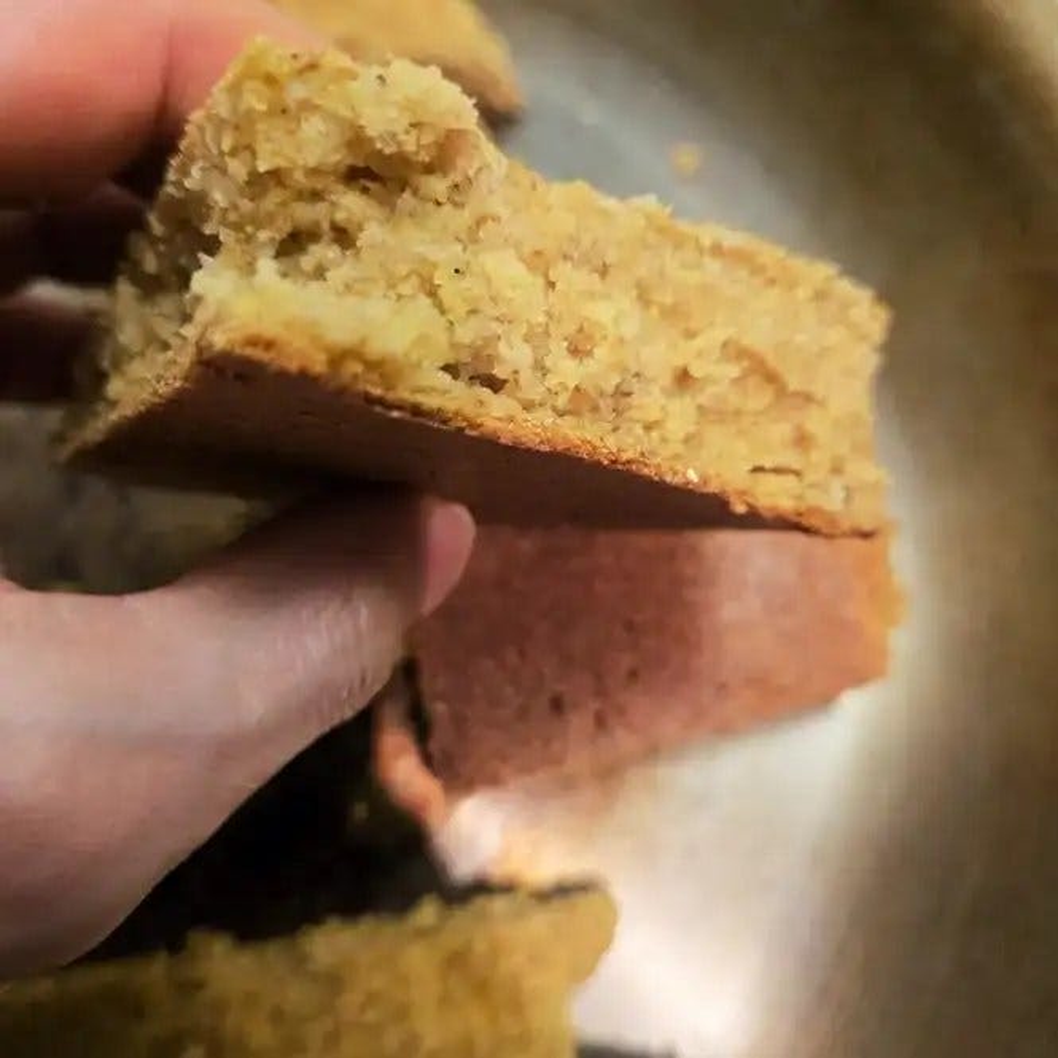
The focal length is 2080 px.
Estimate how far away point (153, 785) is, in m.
0.253
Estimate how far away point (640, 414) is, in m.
0.252
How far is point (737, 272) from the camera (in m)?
0.284
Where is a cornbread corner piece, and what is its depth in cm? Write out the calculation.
Pixel: (474, 322)
Opposite edges: (137, 245), (869, 417)
Size in the image = sqrt((869 - 137)^2 + (417 - 245)^2) = 752 px
Physical size: about 8.5 cm
Depth = focal length * physical size / size in the image = 2080 * 8.5 / 752 = 23.5 cm
